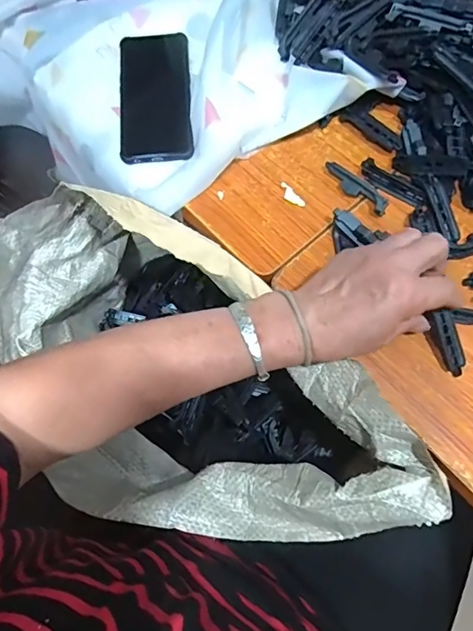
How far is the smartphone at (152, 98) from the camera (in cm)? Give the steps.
Edge pixels: (150, 35), (157, 161)
Physical span parallel to the image plane ≈ 13.7 cm
Span in pixels = √((157 - 150)² + (161 - 35)²) = 126 px
Focal length ≈ 440 px
Depth = focal length · physical span / span in pixels = 440 · 13.7 / 126 = 47.8 cm
